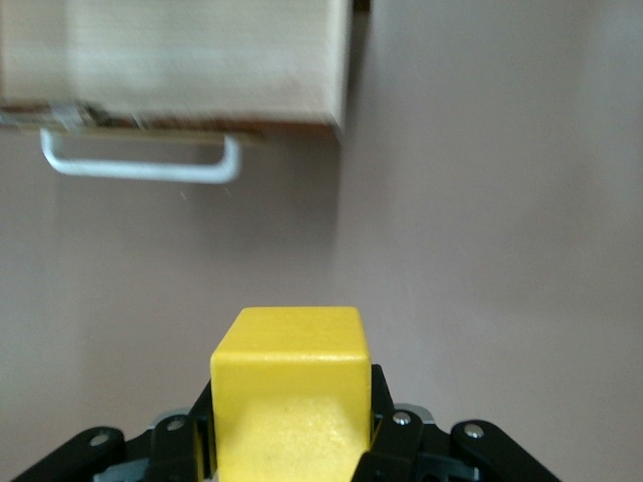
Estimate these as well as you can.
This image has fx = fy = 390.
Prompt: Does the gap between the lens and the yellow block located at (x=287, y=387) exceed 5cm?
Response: Yes.

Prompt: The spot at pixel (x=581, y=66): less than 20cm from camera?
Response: No.

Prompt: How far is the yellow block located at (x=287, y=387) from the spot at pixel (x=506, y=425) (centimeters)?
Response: 40.2cm.

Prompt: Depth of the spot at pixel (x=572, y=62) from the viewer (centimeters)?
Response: 39.8cm.

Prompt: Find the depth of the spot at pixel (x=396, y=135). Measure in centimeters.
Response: 42.3cm.

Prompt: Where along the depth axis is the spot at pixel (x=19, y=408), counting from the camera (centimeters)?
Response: 49.8cm.

